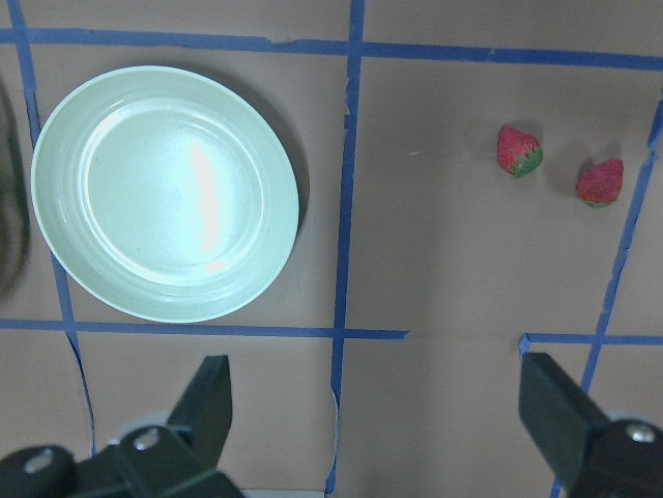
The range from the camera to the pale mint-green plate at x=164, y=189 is 38 centimeters.
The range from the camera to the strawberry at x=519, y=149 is 35 centimeters.
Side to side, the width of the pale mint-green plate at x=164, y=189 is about 20 centimeters.
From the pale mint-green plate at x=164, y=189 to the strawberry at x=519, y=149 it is 27 centimeters.
